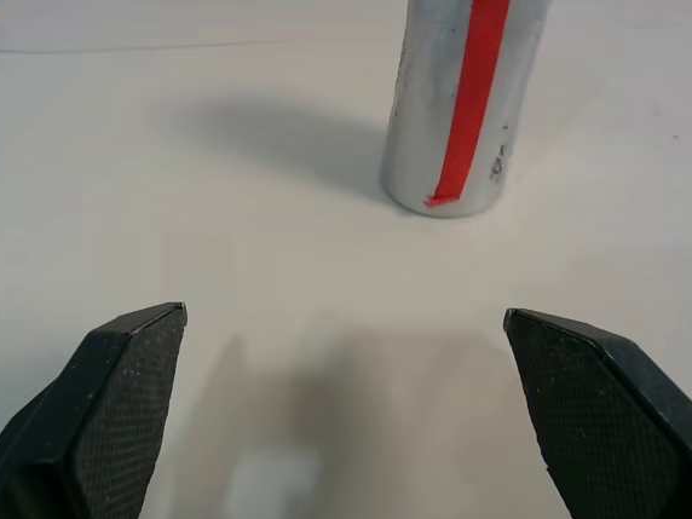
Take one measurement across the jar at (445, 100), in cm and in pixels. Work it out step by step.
Real size: about 4.2 cm
Opposite edges: (396, 92), (518, 113)
Size in the image = sqrt((518 - 396)^2 + (113 - 92)^2) = 124 px
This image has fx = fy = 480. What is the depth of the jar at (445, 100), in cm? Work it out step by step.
Depth = focal length * real size / size in the image = 480 * 4.2 / 124 = 16.3 cm
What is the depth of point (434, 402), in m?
0.123
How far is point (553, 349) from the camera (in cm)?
8.5
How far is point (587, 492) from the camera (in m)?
0.073
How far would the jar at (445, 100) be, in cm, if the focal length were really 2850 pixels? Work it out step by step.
Depth = focal length * real size / size in the image = 2850 * 4.2 / 124 = 96.5 cm
